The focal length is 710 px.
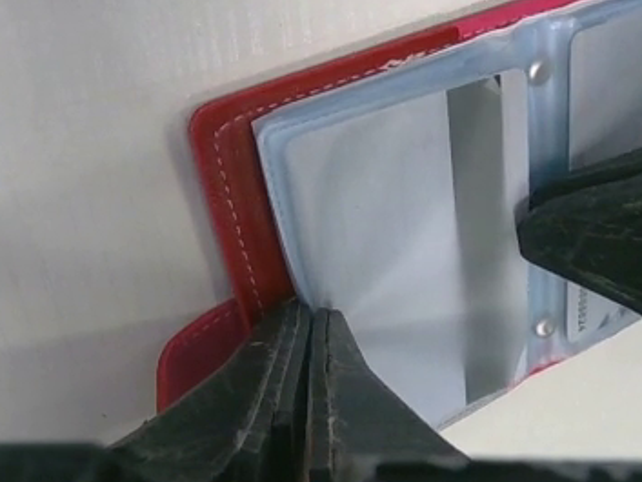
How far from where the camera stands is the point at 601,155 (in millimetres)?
171

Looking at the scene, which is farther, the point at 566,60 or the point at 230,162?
the point at 566,60

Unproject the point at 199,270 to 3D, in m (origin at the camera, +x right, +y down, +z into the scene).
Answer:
(-0.024, 0.006, 0.139)

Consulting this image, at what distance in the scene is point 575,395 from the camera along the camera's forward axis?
217mm

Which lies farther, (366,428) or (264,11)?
(264,11)

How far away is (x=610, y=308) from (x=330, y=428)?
0.446 ft

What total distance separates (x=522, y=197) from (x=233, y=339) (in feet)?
0.241

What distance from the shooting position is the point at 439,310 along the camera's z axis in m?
0.165

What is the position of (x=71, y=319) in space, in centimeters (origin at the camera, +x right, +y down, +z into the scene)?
(-4.5, 1.4, 13.1)

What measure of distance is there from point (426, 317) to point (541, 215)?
0.035 metres

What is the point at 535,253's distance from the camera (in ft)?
0.530

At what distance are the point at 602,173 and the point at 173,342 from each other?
0.324 ft

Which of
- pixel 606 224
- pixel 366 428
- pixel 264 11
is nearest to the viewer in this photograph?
pixel 366 428

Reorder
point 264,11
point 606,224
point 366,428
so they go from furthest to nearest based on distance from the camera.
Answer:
point 606,224 → point 264,11 → point 366,428

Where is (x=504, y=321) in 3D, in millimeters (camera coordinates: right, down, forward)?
(46, 20, 177)

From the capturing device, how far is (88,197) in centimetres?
12.4

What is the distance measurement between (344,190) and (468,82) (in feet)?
0.112

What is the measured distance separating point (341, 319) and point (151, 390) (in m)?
0.043

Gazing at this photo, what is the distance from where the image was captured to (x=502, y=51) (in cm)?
14.6

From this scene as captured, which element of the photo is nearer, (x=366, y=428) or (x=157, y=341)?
(x=366, y=428)

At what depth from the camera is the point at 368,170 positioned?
0.466 feet

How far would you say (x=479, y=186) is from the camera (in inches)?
6.19

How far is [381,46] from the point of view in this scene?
0.138 metres
